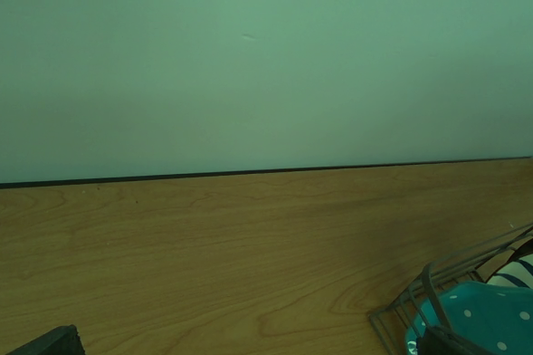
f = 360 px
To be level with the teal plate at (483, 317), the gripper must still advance 0.181 meters.
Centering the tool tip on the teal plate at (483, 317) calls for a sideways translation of 0.212 meters right.
